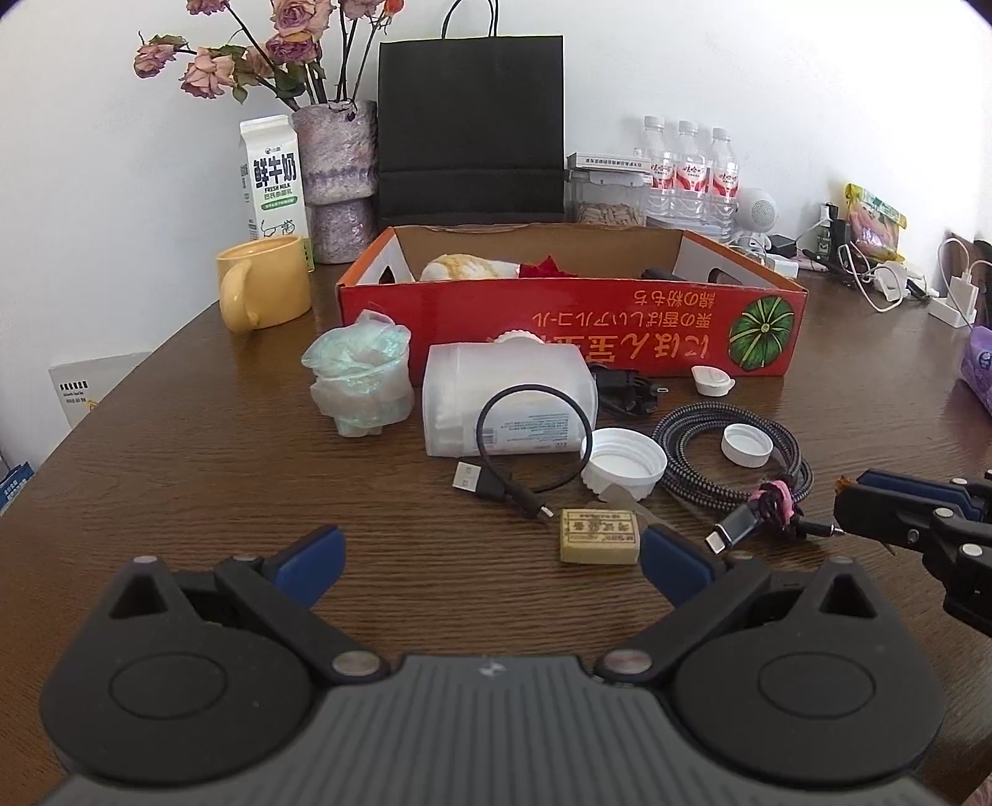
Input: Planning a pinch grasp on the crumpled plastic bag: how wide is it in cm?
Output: 5.8 cm
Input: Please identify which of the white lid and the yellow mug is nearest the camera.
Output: the white lid
